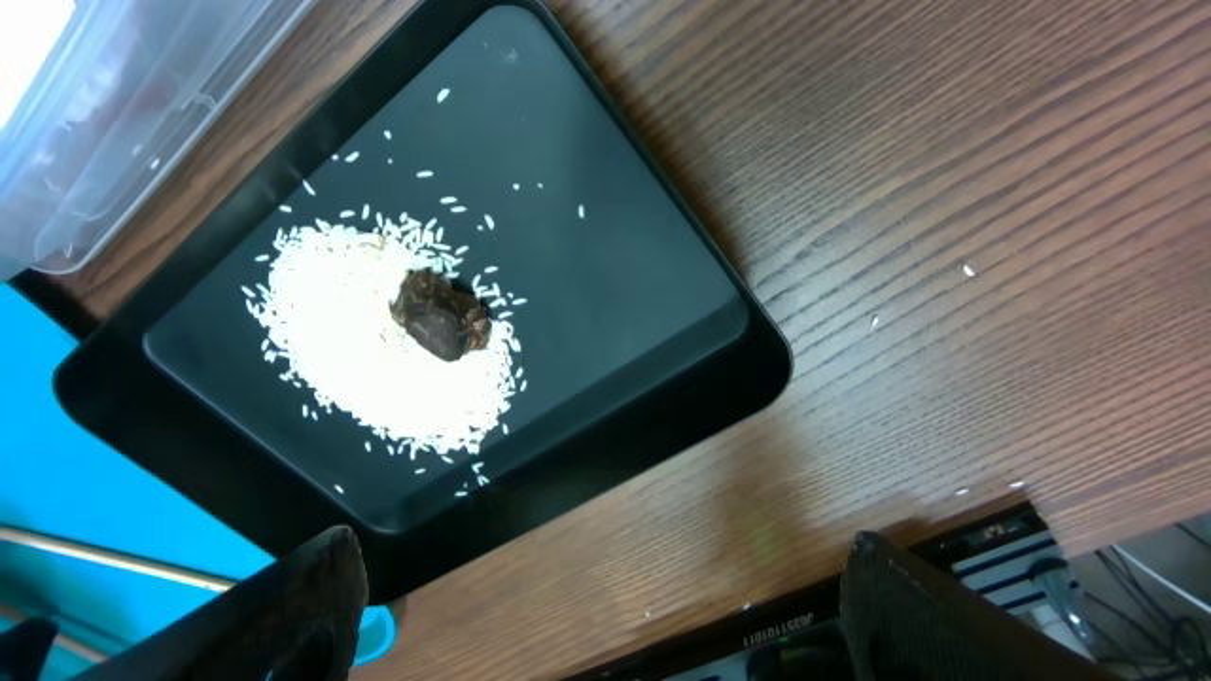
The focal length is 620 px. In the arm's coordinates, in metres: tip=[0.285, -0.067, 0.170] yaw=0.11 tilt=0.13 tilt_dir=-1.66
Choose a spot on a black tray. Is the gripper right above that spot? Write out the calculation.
Black tray: at (653, 347)
Spot straight below the gripper: (614, 193)
Offset right in the picture ≈ 0.019 m
Offset up in the picture ≈ -0.073 m
Picture right, in the arm's axes = (cos(yaw), sin(yaw)) = (cos(0.11), sin(0.11)) = (0.994, 0.110)
Picture up, in the arm's axes = (-sin(yaw), cos(yaw)) = (-0.110, 0.994)
Move = offset right * picture right + offset up * picture up = 0.019 * (0.994, 0.110) + (-0.073) * (-0.110, 0.994) = (0.027, -0.070) m
Goal = tip + move = (0.285, -0.067) + (0.027, -0.070) = (0.312, -0.137) m
Distance to move = sqrt(0.027^2 + (-0.070)^2) = 0.075 m
Lined up (within 0.02 m)? 0.075 >= 0.02, so no
